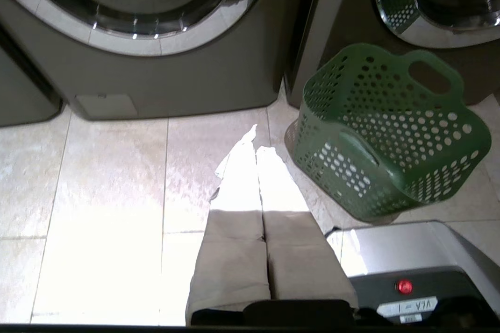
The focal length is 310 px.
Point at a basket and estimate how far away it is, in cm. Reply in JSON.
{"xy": [388, 132], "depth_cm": 87.7}
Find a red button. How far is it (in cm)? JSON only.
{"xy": [403, 286], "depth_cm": 56.1}
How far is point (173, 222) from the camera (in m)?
0.90
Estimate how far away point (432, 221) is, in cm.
62.6
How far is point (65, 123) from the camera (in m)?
1.04
